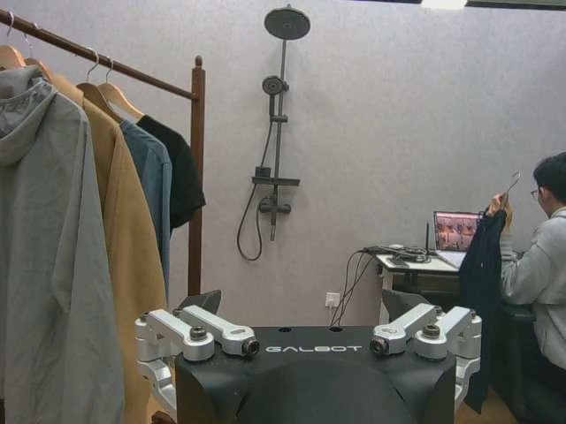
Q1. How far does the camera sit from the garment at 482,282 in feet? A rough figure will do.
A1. 4 feet

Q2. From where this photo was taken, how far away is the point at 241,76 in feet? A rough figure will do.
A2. 7 feet

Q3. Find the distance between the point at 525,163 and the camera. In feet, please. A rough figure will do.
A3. 7 feet

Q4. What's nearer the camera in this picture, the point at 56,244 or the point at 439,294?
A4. The point at 56,244

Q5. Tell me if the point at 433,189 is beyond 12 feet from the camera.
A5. No

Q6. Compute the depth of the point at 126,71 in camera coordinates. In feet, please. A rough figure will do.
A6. 3 feet

